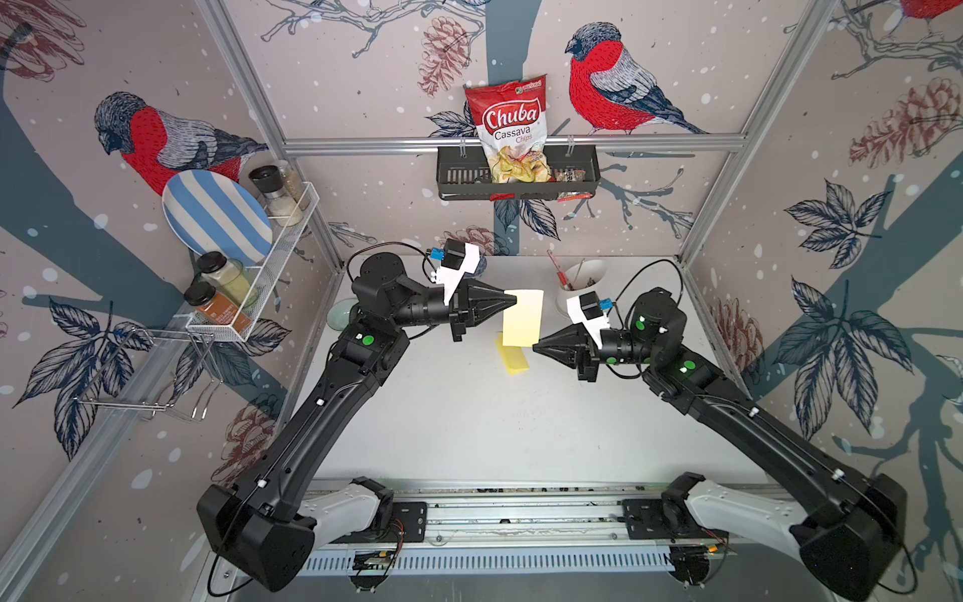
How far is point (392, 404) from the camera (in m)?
0.926
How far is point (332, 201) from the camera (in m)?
1.096
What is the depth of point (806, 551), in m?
0.433
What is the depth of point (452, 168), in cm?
96.4
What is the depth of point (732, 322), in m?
1.047
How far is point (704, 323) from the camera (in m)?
1.100
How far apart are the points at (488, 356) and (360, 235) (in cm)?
60.0
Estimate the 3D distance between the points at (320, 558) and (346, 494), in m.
0.248
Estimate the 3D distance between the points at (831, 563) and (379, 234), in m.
1.209
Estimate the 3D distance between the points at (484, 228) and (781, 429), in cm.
92.7
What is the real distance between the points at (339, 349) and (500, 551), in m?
0.543
